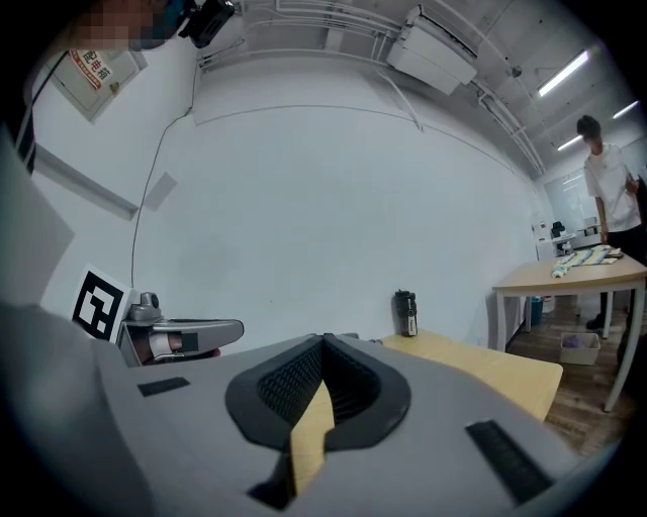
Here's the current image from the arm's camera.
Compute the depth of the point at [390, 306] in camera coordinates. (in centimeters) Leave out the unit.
62.1
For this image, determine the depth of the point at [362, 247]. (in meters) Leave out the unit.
0.643
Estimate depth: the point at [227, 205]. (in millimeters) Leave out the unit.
587
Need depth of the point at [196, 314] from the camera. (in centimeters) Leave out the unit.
49.7
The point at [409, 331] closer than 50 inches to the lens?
Yes
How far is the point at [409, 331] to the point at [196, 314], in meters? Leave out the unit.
0.866
